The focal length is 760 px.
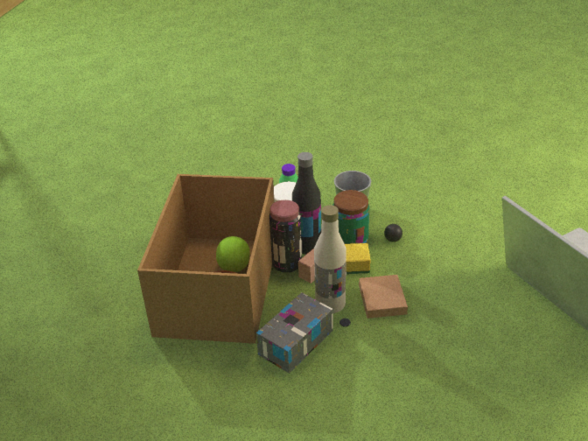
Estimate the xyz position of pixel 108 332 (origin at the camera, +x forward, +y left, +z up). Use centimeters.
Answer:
(145.5, 35.6, -21.6)

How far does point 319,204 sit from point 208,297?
1.092ft

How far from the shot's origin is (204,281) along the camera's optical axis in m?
1.335

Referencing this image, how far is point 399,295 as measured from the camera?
4.848 feet

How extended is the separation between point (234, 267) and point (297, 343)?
0.865ft

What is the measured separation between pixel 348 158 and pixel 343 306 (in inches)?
20.88

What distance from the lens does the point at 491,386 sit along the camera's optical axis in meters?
1.322

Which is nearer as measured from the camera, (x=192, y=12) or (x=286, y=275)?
(x=286, y=275)

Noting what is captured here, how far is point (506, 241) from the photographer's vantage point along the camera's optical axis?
4.946ft

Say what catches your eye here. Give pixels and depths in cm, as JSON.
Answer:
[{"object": "bottle", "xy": [307, 202], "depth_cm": 153.2}, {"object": "ball", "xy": [393, 233], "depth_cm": 161.4}]

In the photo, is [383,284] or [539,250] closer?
[539,250]

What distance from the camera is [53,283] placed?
157.0 centimetres

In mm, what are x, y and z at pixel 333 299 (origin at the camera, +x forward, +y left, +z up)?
(1454, -77, -152)

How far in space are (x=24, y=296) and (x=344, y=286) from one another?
650mm

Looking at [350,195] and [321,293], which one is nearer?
[321,293]

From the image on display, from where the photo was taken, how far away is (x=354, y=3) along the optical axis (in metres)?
2.684

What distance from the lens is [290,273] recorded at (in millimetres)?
1571

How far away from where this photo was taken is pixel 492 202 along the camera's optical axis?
1.740m
